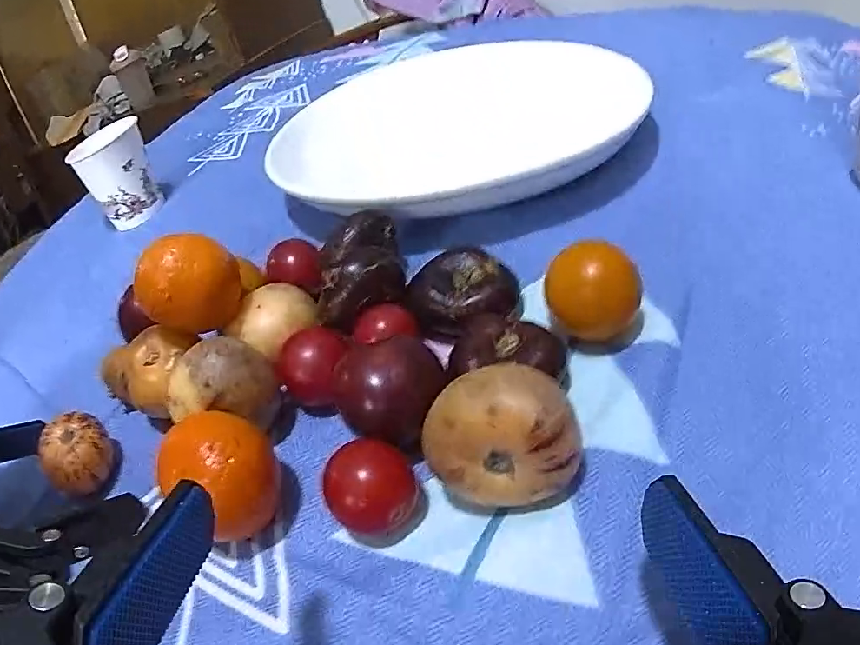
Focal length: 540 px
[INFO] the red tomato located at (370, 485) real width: 3 cm.
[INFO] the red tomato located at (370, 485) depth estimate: 16 cm.
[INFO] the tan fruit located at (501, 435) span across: 5 cm.
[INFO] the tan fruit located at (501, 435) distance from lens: 14 cm.
